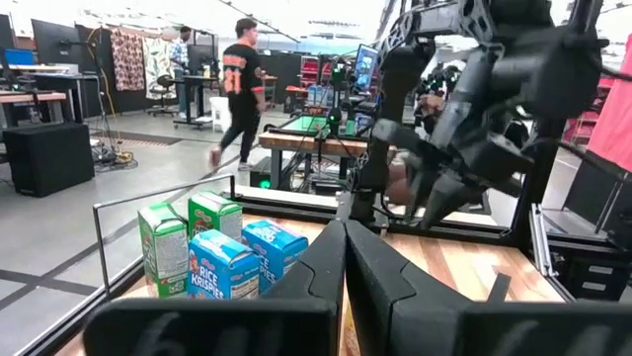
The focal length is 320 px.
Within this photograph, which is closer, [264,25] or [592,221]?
[592,221]

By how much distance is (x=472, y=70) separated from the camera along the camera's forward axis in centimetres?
35.0

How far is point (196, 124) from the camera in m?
5.145

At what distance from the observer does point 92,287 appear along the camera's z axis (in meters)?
1.652

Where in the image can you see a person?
(238,90)

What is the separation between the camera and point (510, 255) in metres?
0.683

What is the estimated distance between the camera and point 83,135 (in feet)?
9.244

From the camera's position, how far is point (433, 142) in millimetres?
369

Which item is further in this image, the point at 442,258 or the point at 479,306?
the point at 442,258

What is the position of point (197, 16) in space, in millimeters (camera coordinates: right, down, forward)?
(-1702, -2309, 4459)

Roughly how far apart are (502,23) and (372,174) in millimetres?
406

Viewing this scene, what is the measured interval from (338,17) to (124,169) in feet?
10.520

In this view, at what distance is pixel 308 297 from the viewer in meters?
0.058

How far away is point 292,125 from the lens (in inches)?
80.04

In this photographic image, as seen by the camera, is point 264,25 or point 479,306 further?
point 264,25

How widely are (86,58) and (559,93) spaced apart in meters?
4.632

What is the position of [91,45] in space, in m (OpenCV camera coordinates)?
(-2.525, -1.499, 3.521)

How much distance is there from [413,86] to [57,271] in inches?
82.65
